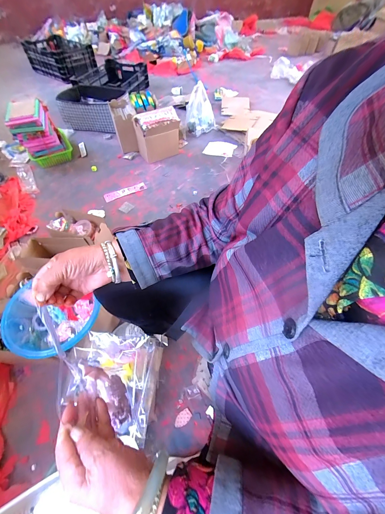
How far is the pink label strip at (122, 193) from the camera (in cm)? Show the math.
Endpoints: (104, 199), (145, 184)
True size ≈ 24.4 cm
Apparent size = sqrt((145 - 104)^2 + (199 - 184)^2) = 44 px
Focal length ≈ 220 px
Distance from the camera = focal length * true size / apparent size = 220 * 24.4 / 44 = 122.0 cm
